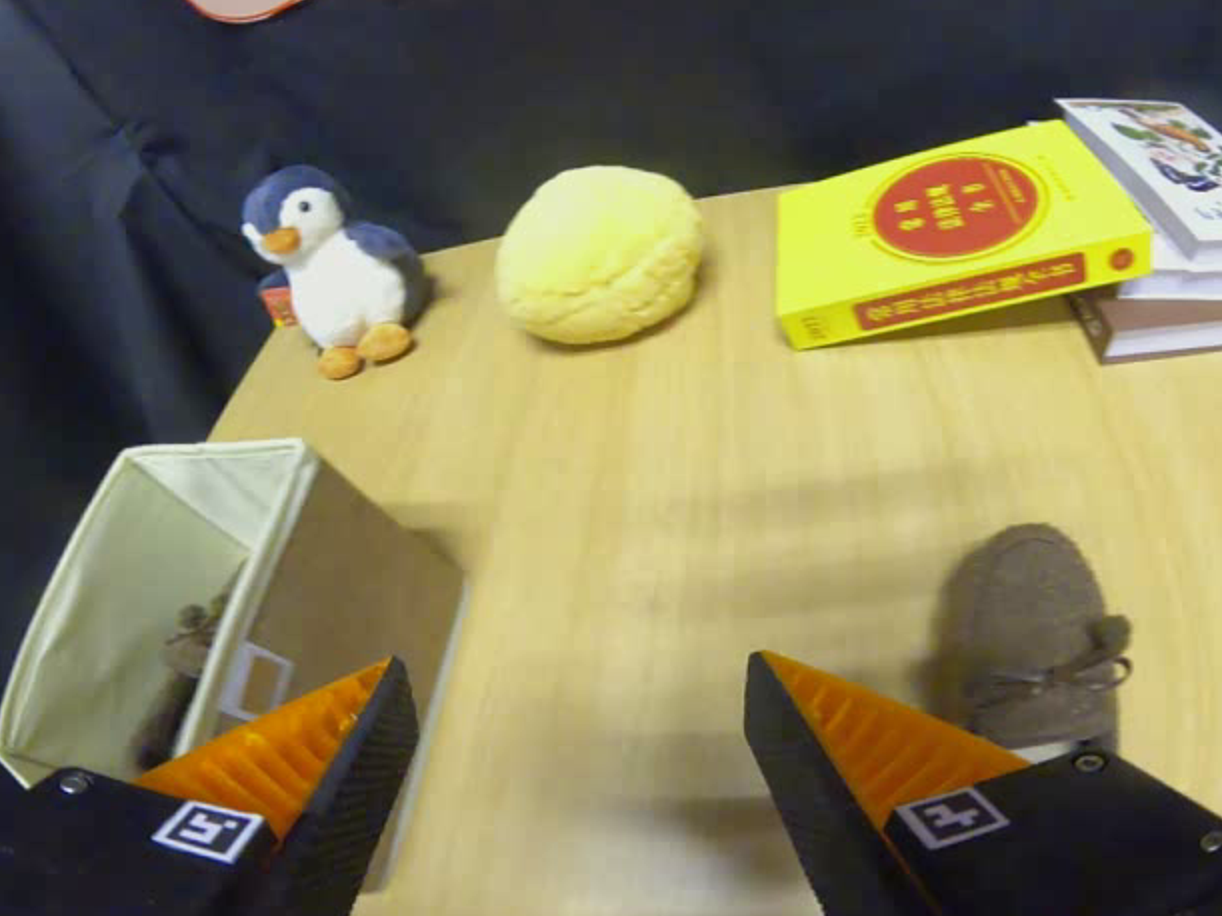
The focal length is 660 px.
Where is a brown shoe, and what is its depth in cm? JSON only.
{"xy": [1035, 629], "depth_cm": 21.3}
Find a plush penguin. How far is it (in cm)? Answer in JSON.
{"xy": [329, 269], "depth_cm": 57.1}
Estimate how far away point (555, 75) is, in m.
0.61
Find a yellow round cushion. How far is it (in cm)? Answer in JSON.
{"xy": [599, 253], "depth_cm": 45.4}
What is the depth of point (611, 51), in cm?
57.1
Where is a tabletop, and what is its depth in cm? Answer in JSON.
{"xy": [679, 499], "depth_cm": 40.2}
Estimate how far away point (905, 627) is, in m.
0.29
